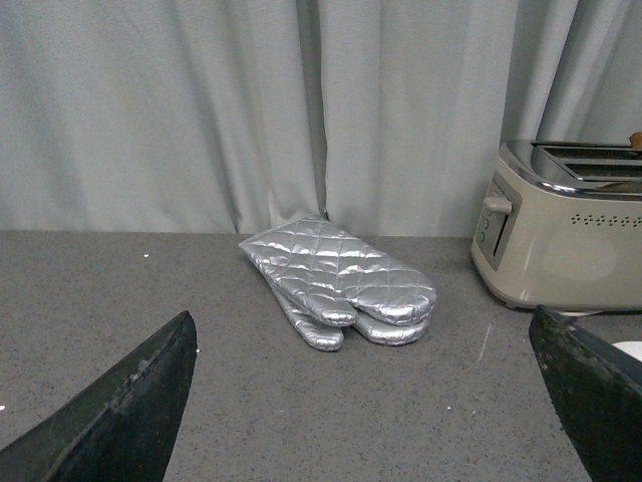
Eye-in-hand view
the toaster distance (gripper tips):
441 millimeters.
